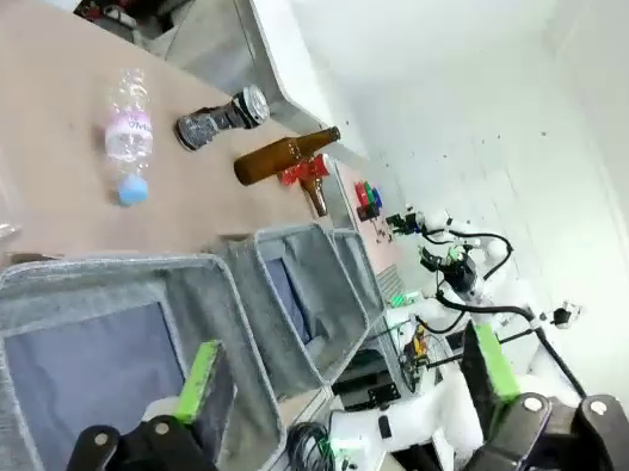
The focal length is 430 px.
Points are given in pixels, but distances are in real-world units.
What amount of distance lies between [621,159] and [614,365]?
1.812 meters

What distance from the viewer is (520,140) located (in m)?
3.274

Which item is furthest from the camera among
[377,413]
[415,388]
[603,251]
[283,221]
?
[603,251]

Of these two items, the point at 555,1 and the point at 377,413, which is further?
the point at 555,1

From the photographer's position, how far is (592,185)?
3.081 m

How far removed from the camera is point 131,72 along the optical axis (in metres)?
0.469

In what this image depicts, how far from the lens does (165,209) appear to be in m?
0.519

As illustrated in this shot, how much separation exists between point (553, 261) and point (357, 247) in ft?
9.324

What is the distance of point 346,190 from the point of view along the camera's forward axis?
2.050m

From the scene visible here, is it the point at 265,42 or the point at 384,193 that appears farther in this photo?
the point at 384,193

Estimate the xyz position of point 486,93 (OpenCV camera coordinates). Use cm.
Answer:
(145.7, -120.8, 334.9)

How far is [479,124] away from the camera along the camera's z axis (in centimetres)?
338.7

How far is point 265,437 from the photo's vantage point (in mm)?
434

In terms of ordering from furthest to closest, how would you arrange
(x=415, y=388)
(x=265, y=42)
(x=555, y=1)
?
(x=555, y=1) > (x=415, y=388) > (x=265, y=42)

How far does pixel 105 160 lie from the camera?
43.7 cm

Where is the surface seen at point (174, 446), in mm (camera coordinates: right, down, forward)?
(-34, 50, 91)

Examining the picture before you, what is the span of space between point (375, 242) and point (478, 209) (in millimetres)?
1587

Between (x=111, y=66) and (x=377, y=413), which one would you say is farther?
(x=377, y=413)

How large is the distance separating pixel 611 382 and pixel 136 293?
407.9cm

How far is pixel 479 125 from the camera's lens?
338.7 cm

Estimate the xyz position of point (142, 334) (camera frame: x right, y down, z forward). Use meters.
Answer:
(-0.173, 0.100, 0.406)

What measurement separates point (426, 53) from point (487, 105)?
765 mm

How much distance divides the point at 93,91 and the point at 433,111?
3434 mm
